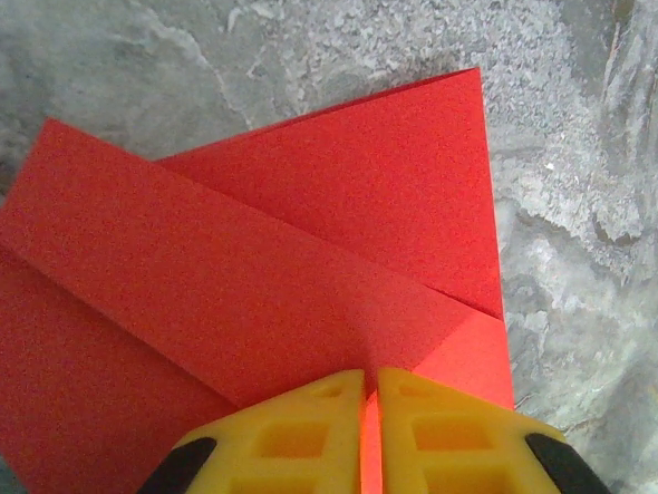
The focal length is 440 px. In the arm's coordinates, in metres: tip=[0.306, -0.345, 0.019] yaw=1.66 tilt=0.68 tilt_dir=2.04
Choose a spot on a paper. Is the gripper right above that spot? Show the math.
Paper: pixel (215, 307)
Going straight down, the gripper lands at: (361, 386)
Offset right in the picture ≈ -0.032 m
Offset up in the picture ≈ 0.028 m
Picture right, in the arm's axes = (cos(yaw), sin(yaw)) = (cos(1.66), sin(1.66)) = (-0.089, 0.996)
Picture up, in the arm's axes = (-sin(yaw), cos(yaw)) = (-0.996, -0.089)
Move = offset right × picture right + offset up × picture up = -0.032 × (-0.089, 0.996) + 0.028 × (-0.996, -0.089) = (-0.025, -0.034) m
Target = tip + move = (0.306, -0.345) + (-0.025, -0.034) = (0.281, -0.379) m
Distance to move = √((-0.025)² + (-0.034)²) = 0.042 m
Lined up (within 0.02 m)? 0.042 ≥ 0.02, so no
